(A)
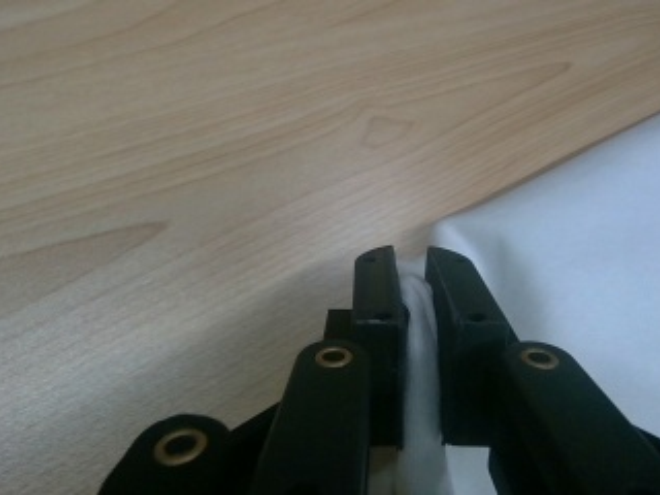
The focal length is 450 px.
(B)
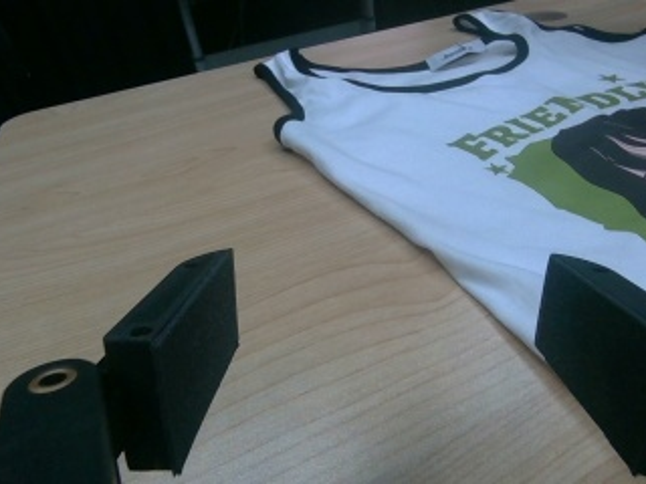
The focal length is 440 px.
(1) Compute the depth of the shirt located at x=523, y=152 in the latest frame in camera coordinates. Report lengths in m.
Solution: 0.244
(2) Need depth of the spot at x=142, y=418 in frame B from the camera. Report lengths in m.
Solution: 0.068
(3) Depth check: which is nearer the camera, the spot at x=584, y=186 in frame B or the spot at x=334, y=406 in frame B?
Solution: spot at x=334, y=406 in frame B
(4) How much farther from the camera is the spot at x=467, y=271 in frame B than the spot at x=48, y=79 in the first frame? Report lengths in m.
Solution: 0.044
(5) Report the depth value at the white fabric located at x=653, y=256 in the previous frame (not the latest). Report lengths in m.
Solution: 0.133
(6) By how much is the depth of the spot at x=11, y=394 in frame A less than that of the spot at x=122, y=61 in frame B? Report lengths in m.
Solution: 1.607
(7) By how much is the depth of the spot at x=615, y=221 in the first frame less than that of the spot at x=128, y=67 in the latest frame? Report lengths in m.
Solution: 1.578
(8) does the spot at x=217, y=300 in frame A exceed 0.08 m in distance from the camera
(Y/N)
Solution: Y
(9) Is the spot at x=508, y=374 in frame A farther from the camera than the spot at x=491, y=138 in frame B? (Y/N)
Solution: N
